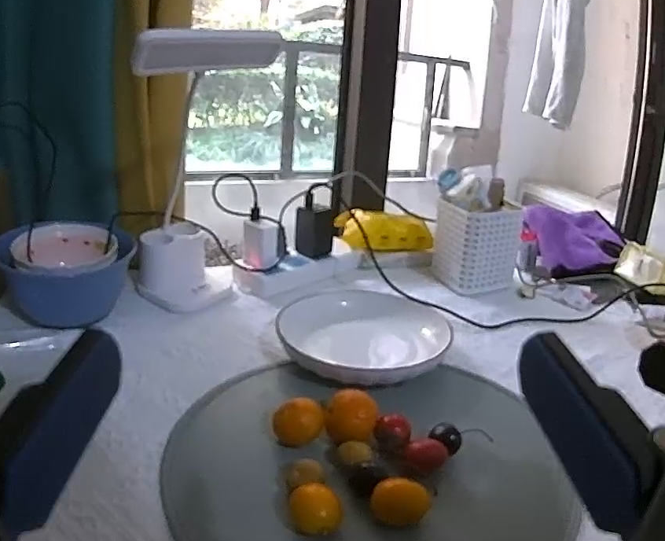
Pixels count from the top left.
**Tell me how far into the scene the blue bowl sits, measured from the camera. [centimeters] Answer in a sentence.**
It's roughly 40.6 cm from the lens.

**Where in the image can you see the white basket?**
<475, 243>

**The surface at <225, 46> — depth? [centimeters] Answer in a sentence.**
It's about 39.1 cm away.

**Can you see a white desk lamp? (yes/no)**
Yes

**How much distance lies between the surface at <181, 538> and the empty white plate at pixel <365, 334>, point to point? [centimeters] Answer in a sentence.**
That's roughly 30.6 cm.

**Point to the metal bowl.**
There isn't a metal bowl in this view.

